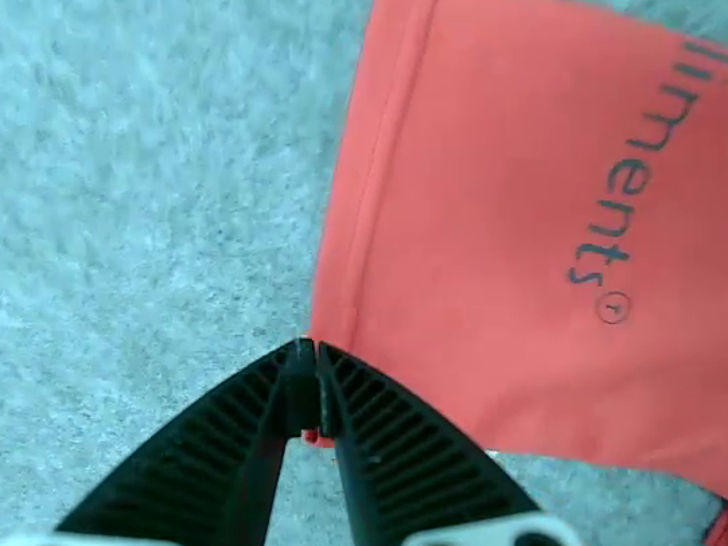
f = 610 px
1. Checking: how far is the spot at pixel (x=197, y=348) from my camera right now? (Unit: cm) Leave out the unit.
22.0
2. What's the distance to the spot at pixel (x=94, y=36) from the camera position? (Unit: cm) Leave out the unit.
17.4
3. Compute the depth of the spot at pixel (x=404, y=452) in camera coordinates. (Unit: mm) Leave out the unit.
96
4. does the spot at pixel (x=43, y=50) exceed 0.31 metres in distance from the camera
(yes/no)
no
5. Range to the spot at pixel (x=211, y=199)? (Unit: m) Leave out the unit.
0.196
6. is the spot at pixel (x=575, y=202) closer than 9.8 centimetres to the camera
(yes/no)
no
